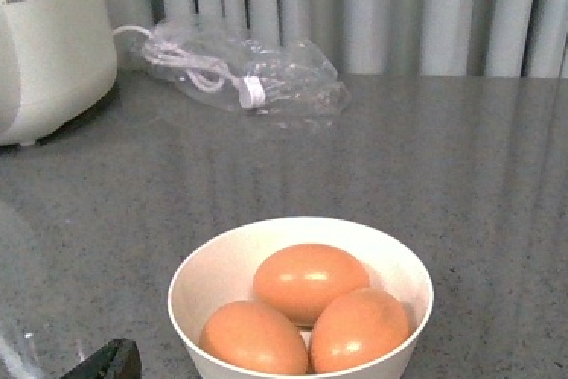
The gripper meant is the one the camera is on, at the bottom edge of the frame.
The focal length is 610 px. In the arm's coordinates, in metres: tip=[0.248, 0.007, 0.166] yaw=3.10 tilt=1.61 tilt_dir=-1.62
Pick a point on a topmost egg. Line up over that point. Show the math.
Topmost egg: pixel (309, 282)
Spot straight below the gripper: below the picture
Error right in the picture ≈ -0.019 m
Error up in the picture ≈ 0.166 m
Picture right, in the arm's axes = (cos(yaw), sin(yaw)) = (cos(3.10), sin(3.10)) = (-0.999, 0.042)
Picture up, in the arm's axes = (-sin(yaw), cos(yaw)) = (-0.042, -0.999)
Move = error right · picture right + error up · picture up = -0.019 · (-0.999, 0.042) + 0.166 · (-0.042, -0.999) = (0.012, -0.167) m
Goal = tip + move = (0.248, 0.007) + (0.012, -0.167) = (0.260, -0.160) m
Length of the move = √(0.012² + (-0.167)²) = 0.167 m
Lined up already (within 0.02 m)? 0.167 ≥ 0.02, so no
